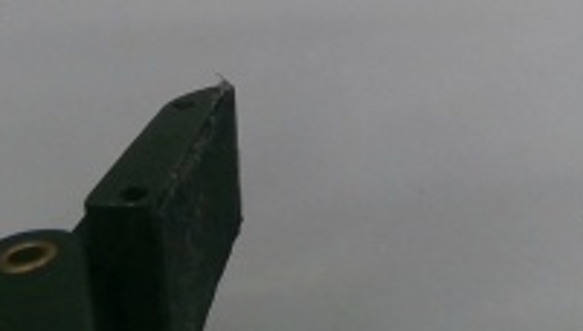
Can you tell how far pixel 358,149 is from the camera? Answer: I'd estimate 0.168 meters.
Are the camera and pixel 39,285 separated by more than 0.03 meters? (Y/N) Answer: Y
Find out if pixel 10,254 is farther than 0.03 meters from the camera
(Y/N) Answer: Y
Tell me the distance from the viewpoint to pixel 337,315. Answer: Approximately 0.146 meters.
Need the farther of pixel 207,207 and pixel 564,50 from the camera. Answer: Pixel 564,50, I'd say.
